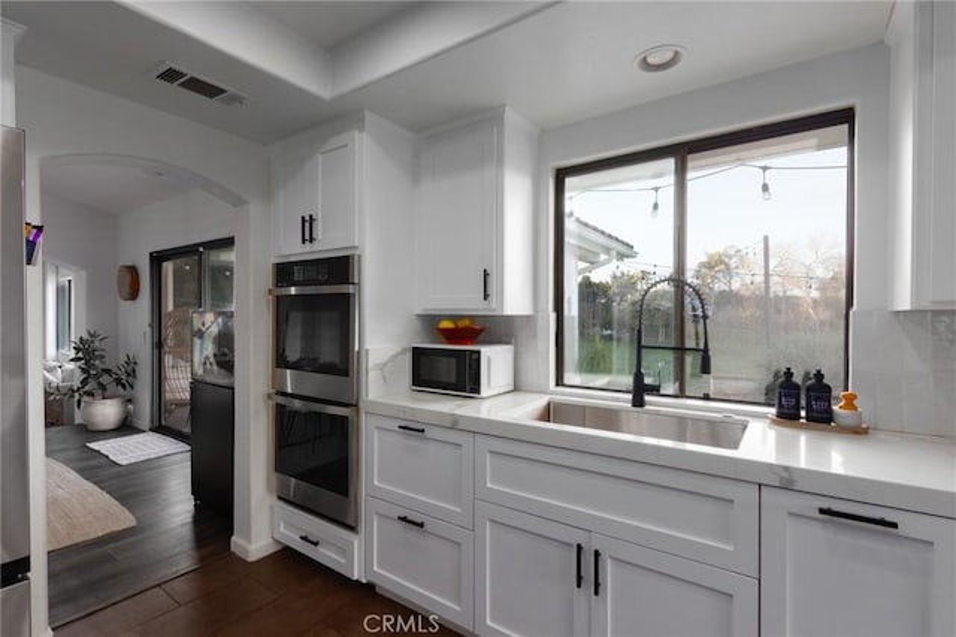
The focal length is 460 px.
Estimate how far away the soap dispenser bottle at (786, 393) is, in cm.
181.0
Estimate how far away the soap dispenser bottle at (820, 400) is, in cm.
174.2
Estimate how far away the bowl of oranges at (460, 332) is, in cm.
247.2
